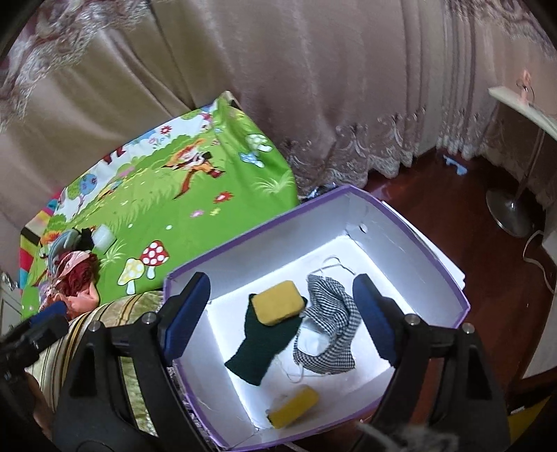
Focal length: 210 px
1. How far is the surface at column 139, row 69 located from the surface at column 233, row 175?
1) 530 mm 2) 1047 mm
1)
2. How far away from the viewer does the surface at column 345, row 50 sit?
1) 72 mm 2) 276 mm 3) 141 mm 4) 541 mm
4)
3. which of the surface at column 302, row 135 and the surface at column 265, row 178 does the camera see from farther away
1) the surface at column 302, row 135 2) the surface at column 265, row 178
1)
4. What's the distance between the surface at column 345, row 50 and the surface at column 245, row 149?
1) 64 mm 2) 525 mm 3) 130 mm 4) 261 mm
2)
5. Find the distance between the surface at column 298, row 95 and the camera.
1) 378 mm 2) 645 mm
2)
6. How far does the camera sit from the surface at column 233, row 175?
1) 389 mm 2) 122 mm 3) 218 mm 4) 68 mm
1)
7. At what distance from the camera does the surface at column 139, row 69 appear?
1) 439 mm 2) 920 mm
1)
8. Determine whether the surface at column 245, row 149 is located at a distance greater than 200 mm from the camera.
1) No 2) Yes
2)
